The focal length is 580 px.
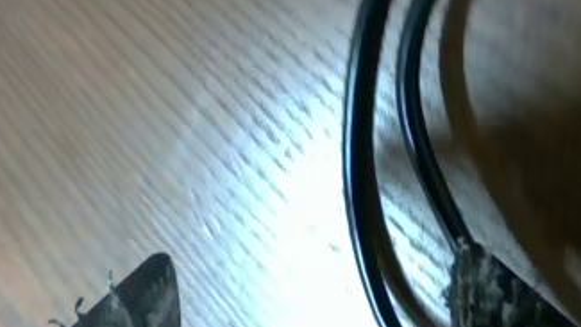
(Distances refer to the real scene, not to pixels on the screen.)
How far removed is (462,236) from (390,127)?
2.4cm

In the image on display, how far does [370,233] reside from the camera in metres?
0.121

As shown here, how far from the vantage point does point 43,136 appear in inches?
6.75

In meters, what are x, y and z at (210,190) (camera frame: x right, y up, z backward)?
(-0.019, -0.006, -0.142)

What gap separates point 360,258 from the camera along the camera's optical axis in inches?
4.80

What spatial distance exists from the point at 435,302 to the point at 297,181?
38 mm

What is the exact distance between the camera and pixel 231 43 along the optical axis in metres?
0.129

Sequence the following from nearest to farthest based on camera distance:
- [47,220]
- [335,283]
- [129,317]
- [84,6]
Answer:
[129,317] < [335,283] < [84,6] < [47,220]

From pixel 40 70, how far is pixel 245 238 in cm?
8.0

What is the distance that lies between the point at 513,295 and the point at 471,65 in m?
0.042

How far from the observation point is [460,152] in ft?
0.356

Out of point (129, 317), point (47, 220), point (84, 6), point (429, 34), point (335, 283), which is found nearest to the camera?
point (129, 317)

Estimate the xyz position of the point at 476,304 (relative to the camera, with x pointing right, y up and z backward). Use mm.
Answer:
(25, -19, -80)

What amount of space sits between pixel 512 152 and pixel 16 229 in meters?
0.155

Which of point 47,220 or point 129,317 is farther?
point 47,220

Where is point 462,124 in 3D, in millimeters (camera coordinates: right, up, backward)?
(32, 7, -107)

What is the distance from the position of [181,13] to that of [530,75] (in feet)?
0.258

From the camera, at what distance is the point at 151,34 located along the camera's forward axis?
14.0cm

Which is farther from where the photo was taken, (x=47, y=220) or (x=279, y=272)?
(x=47, y=220)

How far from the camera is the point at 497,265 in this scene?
9.6 cm

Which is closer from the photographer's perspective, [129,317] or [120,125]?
[129,317]

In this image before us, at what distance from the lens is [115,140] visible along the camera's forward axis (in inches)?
6.13

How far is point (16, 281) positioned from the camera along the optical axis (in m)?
0.195
